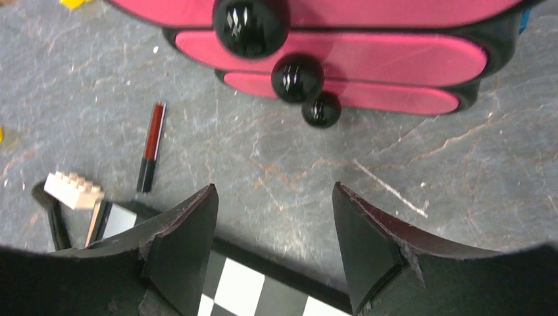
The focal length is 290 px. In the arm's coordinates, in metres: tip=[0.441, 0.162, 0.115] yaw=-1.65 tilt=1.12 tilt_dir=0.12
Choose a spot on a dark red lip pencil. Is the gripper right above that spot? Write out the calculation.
Dark red lip pencil: at (156, 126)
Going straight down, the gripper lands at: (320, 200)
Error right in the picture ~ -0.182 m
Error up in the picture ~ 0.085 m
Picture right, in the arm's axes = (cos(yaw), sin(yaw)) = (cos(-1.65), sin(-1.65)) = (-0.079, -0.997)
Picture up, in the arm's axes = (-sin(yaw), cos(yaw)) = (0.997, -0.079)
Move = error right * picture right + error up * picture up = -0.182 * (-0.079, -0.997) + 0.085 * (0.997, -0.079) = (0.099, 0.175) m
Target = tip + move = (0.441, 0.162) + (0.099, 0.175) = (0.540, 0.337) m
Length of the move = sqrt(0.099**2 + 0.175**2) = 0.201 m
Lined up (within 0.02 m)? 0.201 >= 0.02, so no
